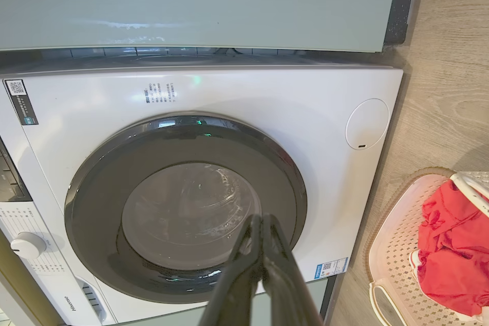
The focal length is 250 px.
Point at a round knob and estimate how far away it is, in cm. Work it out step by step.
Position in the image: (28, 244)
Endpoints: (17, 235), (39, 255)
Apparent size = √((39 - 17)² + (255 - 235)²) = 30 px
True size ≈ 5.3 cm
Distance = focal length × true size / apparent size = 250 × 5.3 / 30 = 44.2 cm
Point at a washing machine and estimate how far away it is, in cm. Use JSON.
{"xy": [124, 153], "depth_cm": 40.8}
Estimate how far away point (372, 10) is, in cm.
45.5
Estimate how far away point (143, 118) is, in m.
0.423
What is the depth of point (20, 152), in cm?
40.2
